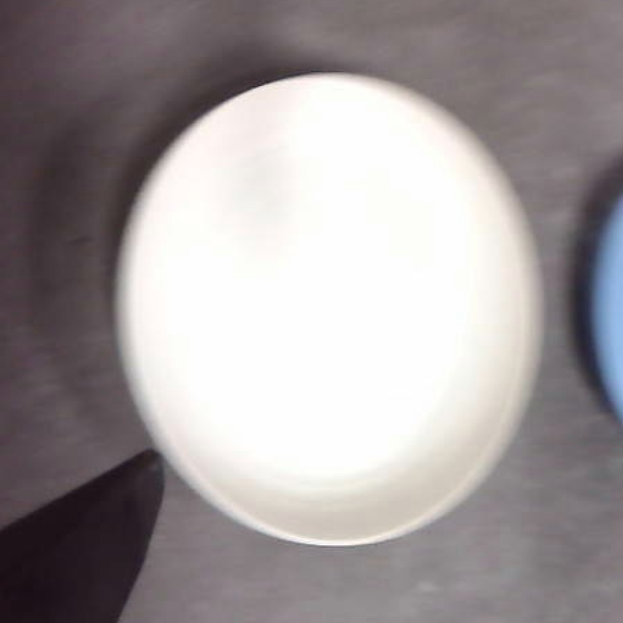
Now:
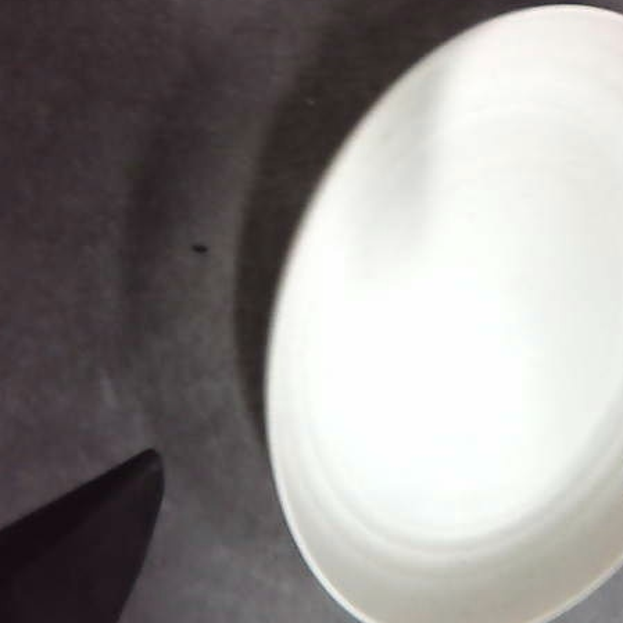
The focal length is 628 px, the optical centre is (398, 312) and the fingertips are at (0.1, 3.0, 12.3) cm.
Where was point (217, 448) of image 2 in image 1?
[101, 384]
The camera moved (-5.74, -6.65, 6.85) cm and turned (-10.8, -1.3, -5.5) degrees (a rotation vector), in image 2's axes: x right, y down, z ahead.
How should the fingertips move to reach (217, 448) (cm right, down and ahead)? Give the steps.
In image 1: (101, 384)
Lens distortion: small
Corrected for the turn = (101, 384) rotated by (10.8, 1.3, 5.5) degrees = (118, 237)
Disparity in y = 237 - 448 = -211 px
Pixels from centre = 237 - 312 = -75 px
Depth = (focal length · move down - pixels from centre · move ahead) / disparity = (628 · (-6.65) - (-75) · 6.85) / (-211) = (-4176.2 - (-513.75)) / (-211) = -3662.45 / (-211) = 17.4 cm
Right of the camera = (x - centre x) · depth / focal length = (217 - 398) · 17.4 / 628 = -5.0 cm
Down from the camera = (y - centre y) · depth / focal length = (448 - 312) · 17.4 / 628 = 3.8 cm
Offset = (right, down, depth) - fingertips = (-5.0, 3.8, 17.4) - (0.1, 3.0, 12.3) = (-5.1, 0.8, 5.1) cm
Would closing now pinch that exact spot? no
